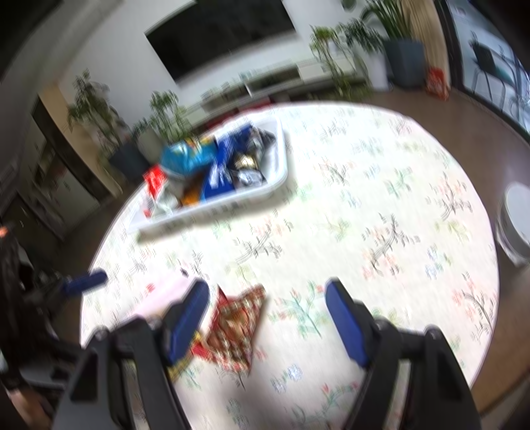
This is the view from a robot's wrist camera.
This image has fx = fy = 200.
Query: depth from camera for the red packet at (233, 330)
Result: 130 millimetres
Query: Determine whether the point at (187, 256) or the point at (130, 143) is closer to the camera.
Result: the point at (187, 256)
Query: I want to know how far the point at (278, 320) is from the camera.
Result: 144 millimetres
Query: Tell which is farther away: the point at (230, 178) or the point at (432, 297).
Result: the point at (230, 178)
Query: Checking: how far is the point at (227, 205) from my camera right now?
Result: 245 millimetres
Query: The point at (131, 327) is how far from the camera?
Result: 104 millimetres
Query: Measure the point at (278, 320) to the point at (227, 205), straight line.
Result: 151 millimetres
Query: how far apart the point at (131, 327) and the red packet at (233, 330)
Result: 73 millimetres
